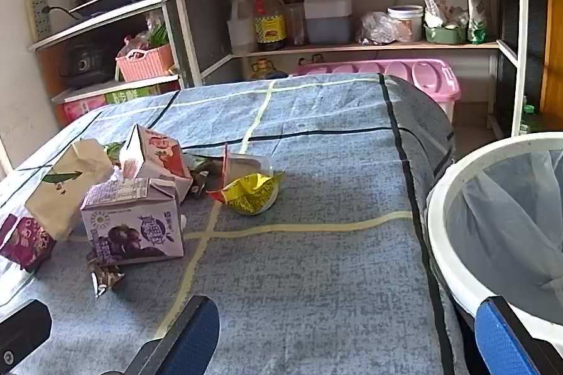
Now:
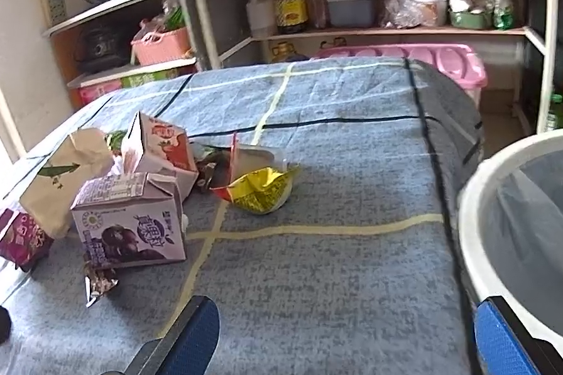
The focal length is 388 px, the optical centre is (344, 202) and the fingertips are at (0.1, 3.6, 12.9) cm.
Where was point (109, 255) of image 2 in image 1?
[114, 253]
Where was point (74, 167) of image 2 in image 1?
[77, 174]
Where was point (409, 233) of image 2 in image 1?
[382, 228]
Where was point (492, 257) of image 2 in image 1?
[461, 252]
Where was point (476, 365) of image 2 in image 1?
[445, 337]
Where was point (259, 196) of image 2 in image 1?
[250, 198]
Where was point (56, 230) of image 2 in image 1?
[59, 233]
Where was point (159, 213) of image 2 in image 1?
[161, 213]
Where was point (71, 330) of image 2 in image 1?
[79, 321]
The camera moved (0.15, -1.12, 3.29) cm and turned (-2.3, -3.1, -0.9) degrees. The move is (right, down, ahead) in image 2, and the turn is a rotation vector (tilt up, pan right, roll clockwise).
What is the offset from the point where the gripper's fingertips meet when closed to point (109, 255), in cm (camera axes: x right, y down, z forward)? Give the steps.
In image 1: (114, 253)
Lens distortion: large, but it mostly cancels out here
Without the rotation = (114, 253) rotated by (2.3, 3.1, 0.9) degrees = (142, 233)
Shift in x = 142 - 109 = 33 px
Pixels from centre = 142 - 344 = -202 px
Depth = (focal length × move right - pixels from centre × move ahead) / shift = (388 × 0.15 - (-202) × 3.29) / 33 = (58.2 - (-664.58)) / 33 = 722.78 / 33 = 21.9 cm
Right of the camera ≈ -15.4 cm
Down from the camera ≈ 3.5 cm
Offset = (right, down, depth) - fingertips = (-15.4, 3.5, 21.9) - (0.1, 3.6, 12.9) = (-15.5, -0.1, 9.0) cm
Would closing now pinch that exact spot? no
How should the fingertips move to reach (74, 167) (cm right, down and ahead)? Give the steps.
In image 1: (77, 174)
Lens distortion: large, but it mostly cancels out here
Without the rotation = (77, 174) rotated by (2.3, 3.1, 0.9) degrees = (106, 156)
Shift in x = 106 - 74 = 32 px
Pixels from centre = 106 - 344 = -238 px
Depth = (focal length × move right - pixels from centre × move ahead) / shift = (388 × 0.15 - (-238) × 3.29) / 32 = (58.2 - (-783.02)) / 32 = 841.22 / 32 = 26.3 cm
Right of the camera ≈ -22.3 cm
Down from the camera ≈ -2.9 cm
Offset = (right, down, depth) - fingertips = (-22.3, -2.9, 26.3) - (0.1, 3.6, 12.9) = (-22.4, -6.5, 13.4) cm
Would closing now pinch that exact spot? no
